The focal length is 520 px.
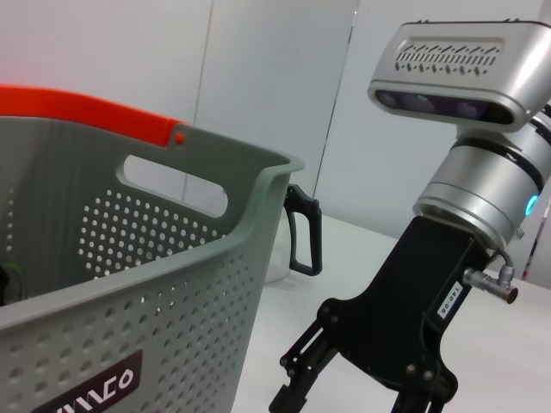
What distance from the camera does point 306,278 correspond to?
2.153 ft

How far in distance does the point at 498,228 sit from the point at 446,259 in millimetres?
31

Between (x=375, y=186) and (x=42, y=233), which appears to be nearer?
(x=42, y=233)

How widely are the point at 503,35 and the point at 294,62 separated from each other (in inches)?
22.07

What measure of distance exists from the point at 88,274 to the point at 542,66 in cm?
38.2

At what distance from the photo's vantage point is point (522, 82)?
24.1 cm

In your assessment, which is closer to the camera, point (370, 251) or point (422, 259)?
point (422, 259)

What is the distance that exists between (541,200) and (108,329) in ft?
2.637

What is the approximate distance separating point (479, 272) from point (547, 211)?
65.0cm

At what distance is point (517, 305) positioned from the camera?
719 mm

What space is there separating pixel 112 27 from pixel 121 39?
1.6 centimetres

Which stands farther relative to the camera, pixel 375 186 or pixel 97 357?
pixel 375 186

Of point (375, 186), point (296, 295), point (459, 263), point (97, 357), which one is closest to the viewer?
point (97, 357)

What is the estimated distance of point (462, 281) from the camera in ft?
0.919

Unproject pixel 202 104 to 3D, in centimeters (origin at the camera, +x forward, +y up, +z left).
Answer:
(63.8, 12.8, 8.2)

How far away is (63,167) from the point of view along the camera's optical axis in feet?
1.465

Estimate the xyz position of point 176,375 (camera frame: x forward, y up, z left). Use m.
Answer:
(0.278, -0.087, 0.049)

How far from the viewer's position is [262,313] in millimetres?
541

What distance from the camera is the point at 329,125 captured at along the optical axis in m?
0.950

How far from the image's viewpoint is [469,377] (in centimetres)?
50.2

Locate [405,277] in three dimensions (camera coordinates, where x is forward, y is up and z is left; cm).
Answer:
(28.7, -3.7, -7.3)

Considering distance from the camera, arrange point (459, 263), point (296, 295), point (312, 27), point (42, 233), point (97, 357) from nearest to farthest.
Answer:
point (97, 357) < point (459, 263) < point (42, 233) < point (296, 295) < point (312, 27)

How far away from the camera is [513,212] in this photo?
282 mm
